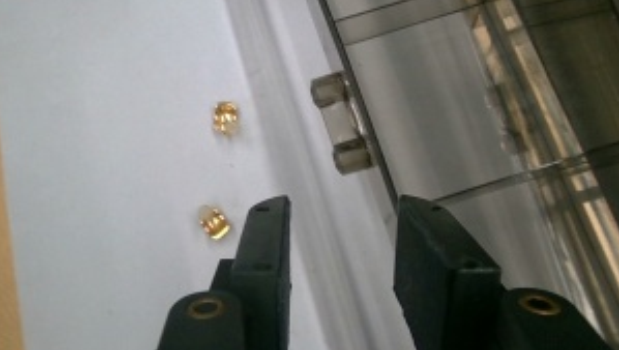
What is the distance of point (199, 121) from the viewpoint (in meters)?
0.202

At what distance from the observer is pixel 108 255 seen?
185 mm

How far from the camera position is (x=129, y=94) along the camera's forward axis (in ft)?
0.672

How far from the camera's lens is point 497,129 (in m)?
0.205

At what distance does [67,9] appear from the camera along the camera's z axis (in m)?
0.216

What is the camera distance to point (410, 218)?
0.301ft

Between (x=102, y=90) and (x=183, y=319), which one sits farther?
(x=102, y=90)

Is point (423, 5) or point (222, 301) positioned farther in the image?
point (423, 5)

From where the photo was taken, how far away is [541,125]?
0.202 m

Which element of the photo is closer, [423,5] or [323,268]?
[323,268]

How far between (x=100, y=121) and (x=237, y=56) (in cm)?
6.8

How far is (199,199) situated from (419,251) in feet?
0.415

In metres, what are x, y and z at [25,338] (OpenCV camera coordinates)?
(-0.114, 0.066, 0.175)

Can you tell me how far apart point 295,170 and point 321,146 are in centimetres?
1.7

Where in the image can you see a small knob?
(338, 123)

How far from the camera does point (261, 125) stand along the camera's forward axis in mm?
203

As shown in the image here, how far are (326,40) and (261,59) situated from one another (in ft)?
0.103

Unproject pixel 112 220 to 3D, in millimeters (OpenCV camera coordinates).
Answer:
(-83, 19, 189)
